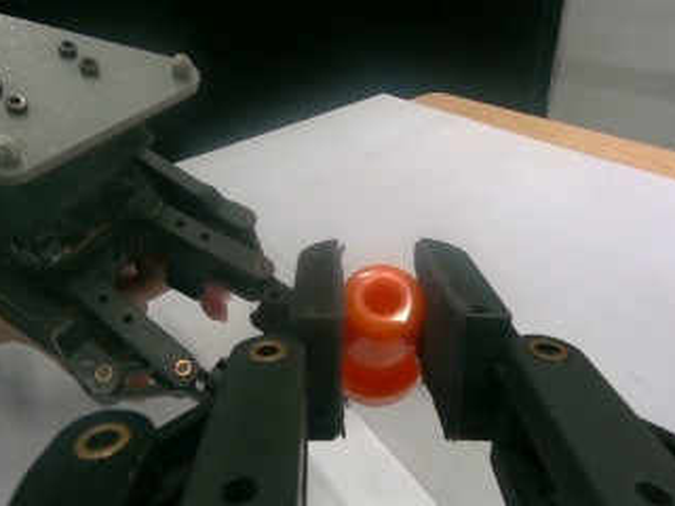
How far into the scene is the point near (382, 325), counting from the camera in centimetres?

8.9 cm.

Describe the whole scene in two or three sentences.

A dark gripper holds a small, shiny orange-red object between its two jaws above a white surface. Another dark gripper with a grey plate on top is at the left, with a person's fingers partly visible behind it. The background is mostly black, with a strip of wooden edge and a pale area at the right.

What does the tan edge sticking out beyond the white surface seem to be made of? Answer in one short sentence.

It seems to be made of wood.

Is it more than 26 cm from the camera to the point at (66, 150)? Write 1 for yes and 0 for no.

0

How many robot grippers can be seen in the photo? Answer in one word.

Two

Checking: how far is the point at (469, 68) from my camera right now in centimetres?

94.5 cm.

